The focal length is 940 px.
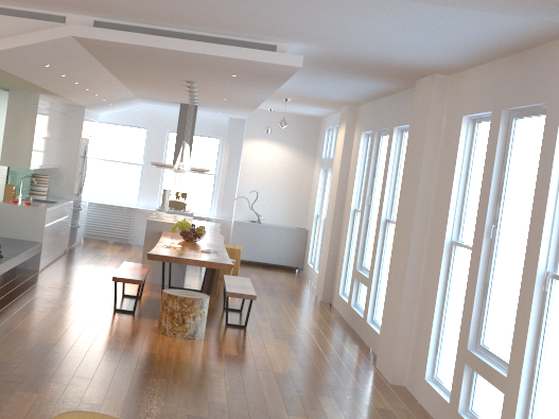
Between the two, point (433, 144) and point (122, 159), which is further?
point (122, 159)

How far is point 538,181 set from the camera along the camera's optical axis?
5.73 meters

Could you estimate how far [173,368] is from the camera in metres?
7.62

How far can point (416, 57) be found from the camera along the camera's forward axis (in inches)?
287

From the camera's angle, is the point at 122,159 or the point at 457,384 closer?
the point at 457,384

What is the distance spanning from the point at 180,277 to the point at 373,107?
335 cm

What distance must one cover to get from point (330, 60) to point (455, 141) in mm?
1317

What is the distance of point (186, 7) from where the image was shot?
246 inches

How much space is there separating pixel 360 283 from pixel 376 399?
3.78m

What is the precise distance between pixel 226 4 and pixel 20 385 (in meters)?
2.94

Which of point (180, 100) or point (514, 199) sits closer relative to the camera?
point (514, 199)

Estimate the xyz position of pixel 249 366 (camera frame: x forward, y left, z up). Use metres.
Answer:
(8.13, 0.26, -1.35)

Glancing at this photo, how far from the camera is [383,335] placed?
8.80 m

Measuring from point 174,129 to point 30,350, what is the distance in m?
9.95

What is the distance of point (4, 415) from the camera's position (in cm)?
568

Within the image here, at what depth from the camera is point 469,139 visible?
7.57m

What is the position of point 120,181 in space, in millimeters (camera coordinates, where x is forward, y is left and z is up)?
(17166, 2931, 508)

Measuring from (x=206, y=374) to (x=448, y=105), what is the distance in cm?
304

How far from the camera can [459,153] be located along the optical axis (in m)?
7.58

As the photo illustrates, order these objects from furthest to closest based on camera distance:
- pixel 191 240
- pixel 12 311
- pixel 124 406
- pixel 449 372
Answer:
pixel 191 240
pixel 12 311
pixel 449 372
pixel 124 406

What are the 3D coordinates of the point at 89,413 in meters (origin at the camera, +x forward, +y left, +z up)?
(3.45, 0.70, -0.75)

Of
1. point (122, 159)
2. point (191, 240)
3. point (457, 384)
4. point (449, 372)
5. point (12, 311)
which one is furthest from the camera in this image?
point (122, 159)

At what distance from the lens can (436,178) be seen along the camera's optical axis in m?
8.14
